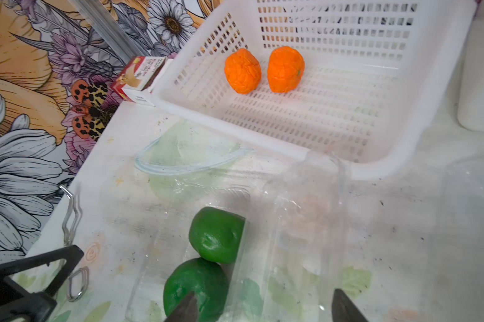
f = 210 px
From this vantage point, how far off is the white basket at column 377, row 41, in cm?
around 31.2 centimetres
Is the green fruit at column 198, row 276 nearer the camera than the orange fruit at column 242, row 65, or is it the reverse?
the green fruit
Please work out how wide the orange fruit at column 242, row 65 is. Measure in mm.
around 62 millimetres
